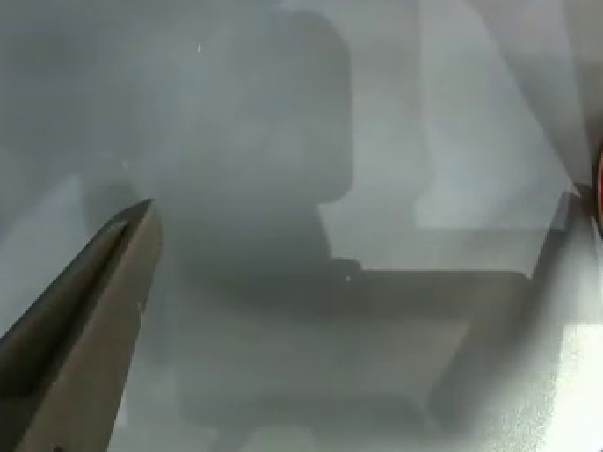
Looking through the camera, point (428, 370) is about 16.9 cm away.
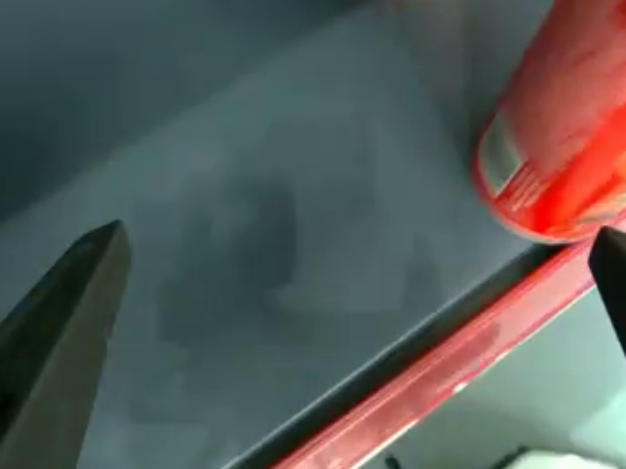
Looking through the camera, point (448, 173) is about 27.3 cm away.
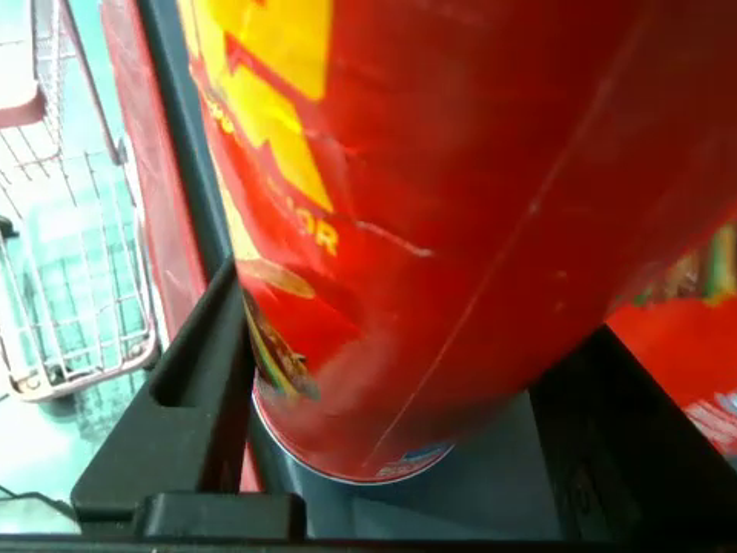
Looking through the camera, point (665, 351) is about 16.4 cm away.
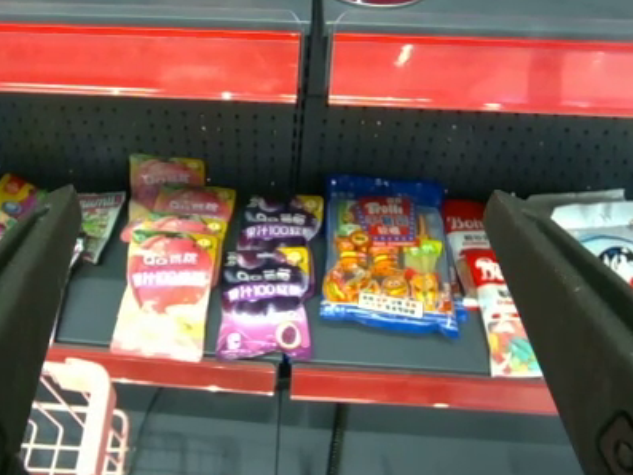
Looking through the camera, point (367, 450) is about 98.1 cm away.
